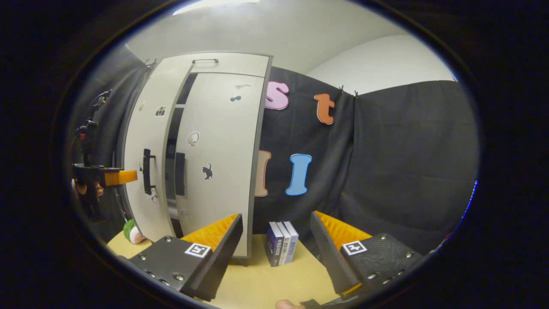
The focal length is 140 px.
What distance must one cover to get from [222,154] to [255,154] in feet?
0.35

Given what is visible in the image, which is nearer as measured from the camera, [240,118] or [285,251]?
[240,118]

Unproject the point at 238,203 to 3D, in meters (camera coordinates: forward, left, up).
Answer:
(0.420, 0.119, -0.172)

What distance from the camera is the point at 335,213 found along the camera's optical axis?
946 millimetres

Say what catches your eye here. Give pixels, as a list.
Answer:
- wooden table [257, 279]

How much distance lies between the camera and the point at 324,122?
876 mm

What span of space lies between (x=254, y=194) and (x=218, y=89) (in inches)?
16.89

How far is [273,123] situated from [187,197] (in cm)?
65.3

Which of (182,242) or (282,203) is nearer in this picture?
(182,242)

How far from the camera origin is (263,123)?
801 mm

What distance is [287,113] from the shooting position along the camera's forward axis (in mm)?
832

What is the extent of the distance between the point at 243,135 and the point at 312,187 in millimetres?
683

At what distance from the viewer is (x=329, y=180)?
893mm

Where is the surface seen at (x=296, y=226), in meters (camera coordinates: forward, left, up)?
(0.917, -0.166, -0.603)

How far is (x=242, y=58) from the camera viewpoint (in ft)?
1.37

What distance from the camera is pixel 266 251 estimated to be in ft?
2.09

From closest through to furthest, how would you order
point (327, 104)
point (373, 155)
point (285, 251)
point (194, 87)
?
point (194, 87) → point (285, 251) → point (373, 155) → point (327, 104)

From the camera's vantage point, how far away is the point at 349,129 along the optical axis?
89.4 centimetres
